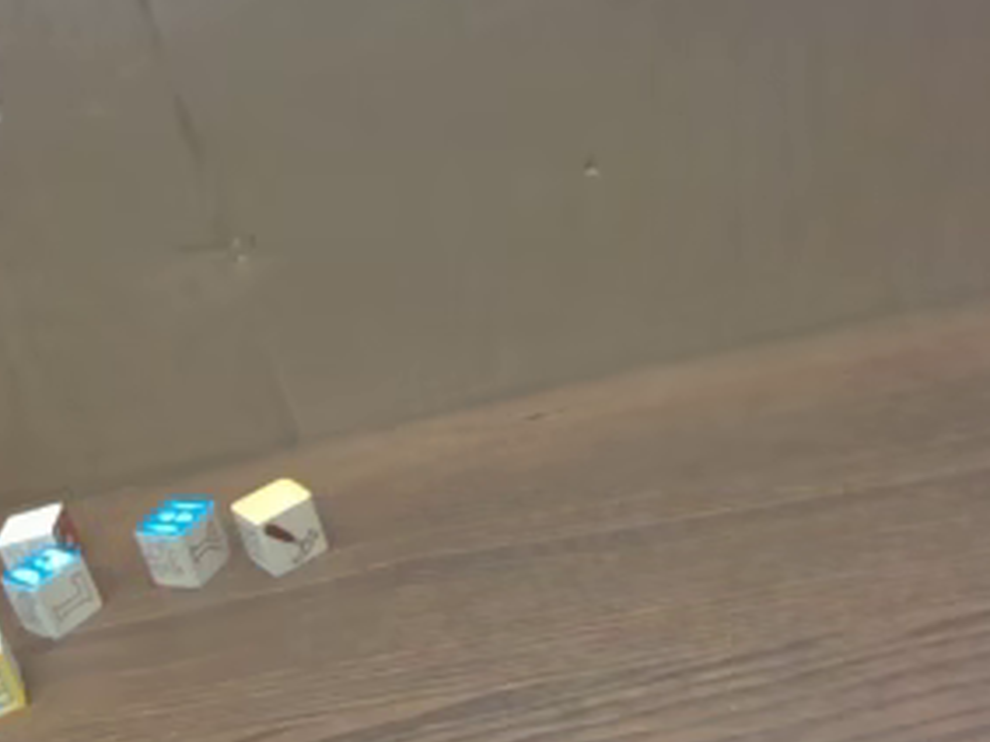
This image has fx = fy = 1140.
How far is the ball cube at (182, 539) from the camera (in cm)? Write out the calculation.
Physical size ≈ 4.2 cm
Opposite edges: (169, 502), (198, 584)
Apparent size = √((198 − 169)² + (584 − 502)²) = 87 px
Distance from the camera = focal length × physical size / apparent size = 1140 × 4.2 / 87 = 55.0 cm
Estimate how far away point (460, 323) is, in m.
0.618
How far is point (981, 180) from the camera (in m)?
0.558
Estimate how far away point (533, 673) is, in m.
0.410
